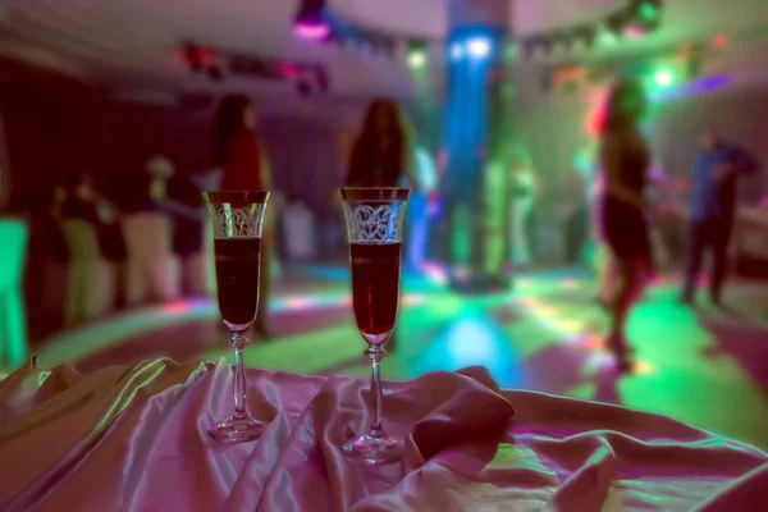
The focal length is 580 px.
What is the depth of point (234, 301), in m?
0.885
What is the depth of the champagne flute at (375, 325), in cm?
82.3
